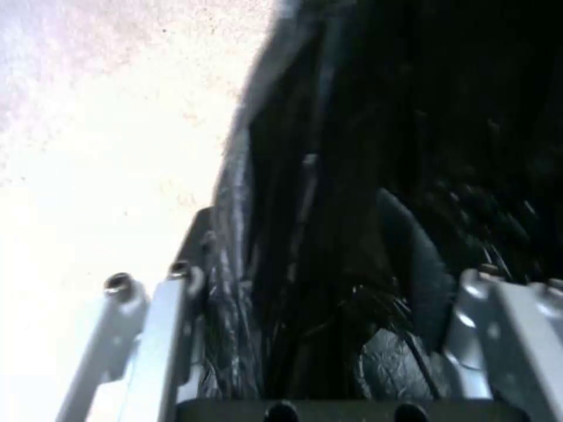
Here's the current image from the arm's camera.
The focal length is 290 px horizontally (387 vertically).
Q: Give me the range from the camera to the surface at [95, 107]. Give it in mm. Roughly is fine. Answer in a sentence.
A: The estimated depth of the surface at [95, 107] from the camera is 385 millimeters.
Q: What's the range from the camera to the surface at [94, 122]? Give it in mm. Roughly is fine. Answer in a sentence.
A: From the look of it, the surface at [94, 122] is 380 millimeters from the camera.
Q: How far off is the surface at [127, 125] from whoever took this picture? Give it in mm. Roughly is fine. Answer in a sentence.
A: The surface at [127, 125] sits 378 millimeters from the camera.
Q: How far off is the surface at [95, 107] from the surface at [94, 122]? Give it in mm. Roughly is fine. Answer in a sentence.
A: The straight-line distance between the surface at [94, 122] and the surface at [95, 107] is 18 millimeters.
